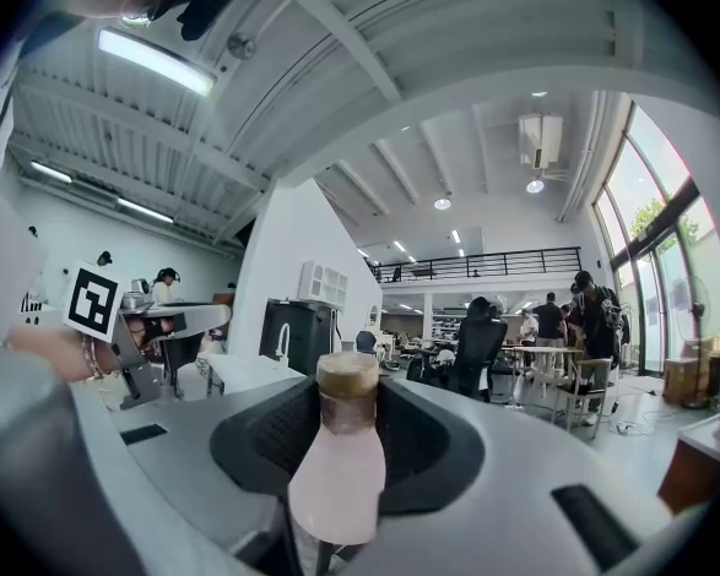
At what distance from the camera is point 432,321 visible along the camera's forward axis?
663.3 centimetres

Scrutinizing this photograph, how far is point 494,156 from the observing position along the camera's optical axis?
4298 mm

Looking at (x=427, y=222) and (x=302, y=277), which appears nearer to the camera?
(x=302, y=277)

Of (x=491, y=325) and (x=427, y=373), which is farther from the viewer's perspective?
(x=427, y=373)

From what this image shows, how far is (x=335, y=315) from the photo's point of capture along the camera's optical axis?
6.211 ft

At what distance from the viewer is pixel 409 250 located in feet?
27.85

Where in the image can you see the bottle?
(336, 463)

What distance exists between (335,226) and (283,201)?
2042 mm

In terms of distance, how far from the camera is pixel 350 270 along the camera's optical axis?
166.10 inches

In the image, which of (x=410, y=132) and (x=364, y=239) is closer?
(x=410, y=132)

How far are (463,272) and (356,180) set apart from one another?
5.14 meters

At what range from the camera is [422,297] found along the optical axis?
7.18 m

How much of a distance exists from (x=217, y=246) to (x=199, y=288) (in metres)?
1.08

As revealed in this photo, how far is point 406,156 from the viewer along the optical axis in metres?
5.27

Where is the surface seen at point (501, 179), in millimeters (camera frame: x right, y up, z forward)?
(4983, 3753, 5021)

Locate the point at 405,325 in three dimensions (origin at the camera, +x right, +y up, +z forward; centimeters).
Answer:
(198.9, -164.3, 792.0)

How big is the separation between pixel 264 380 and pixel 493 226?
762.2 cm

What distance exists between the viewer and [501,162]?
440.8 cm
